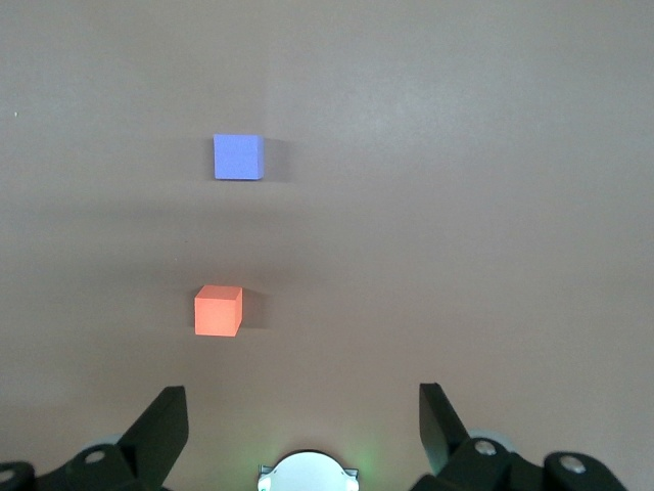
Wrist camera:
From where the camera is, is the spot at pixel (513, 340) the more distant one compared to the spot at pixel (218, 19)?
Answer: yes
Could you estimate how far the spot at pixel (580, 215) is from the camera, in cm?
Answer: 63.6 centimetres
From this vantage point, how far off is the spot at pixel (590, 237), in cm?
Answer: 64.6 centimetres
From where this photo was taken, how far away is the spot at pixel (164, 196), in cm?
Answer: 61.8 centimetres
